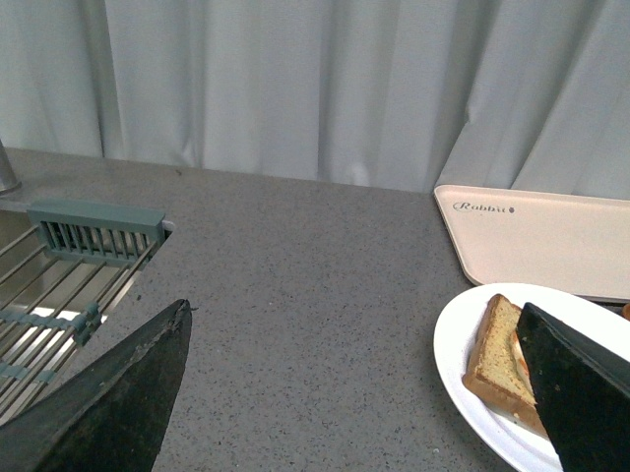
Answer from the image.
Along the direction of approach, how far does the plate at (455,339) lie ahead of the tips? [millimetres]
about 189 millimetres
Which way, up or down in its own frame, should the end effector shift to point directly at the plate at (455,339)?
down
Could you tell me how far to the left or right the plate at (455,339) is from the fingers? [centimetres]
12.0 centimetres to the right
